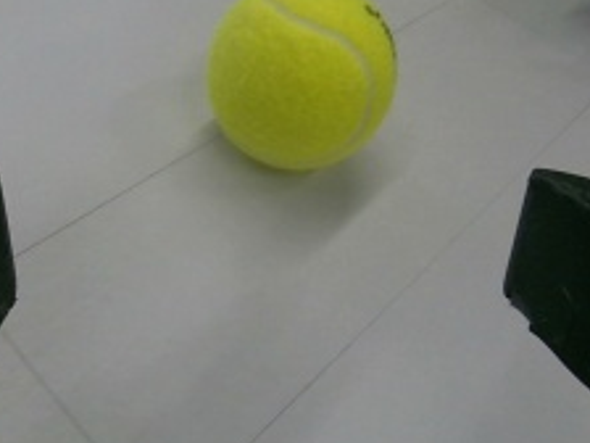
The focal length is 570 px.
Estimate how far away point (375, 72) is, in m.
0.179
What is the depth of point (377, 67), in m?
0.180
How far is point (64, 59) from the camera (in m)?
0.242
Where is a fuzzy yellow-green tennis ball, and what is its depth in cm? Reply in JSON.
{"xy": [304, 43], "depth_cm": 17.2}
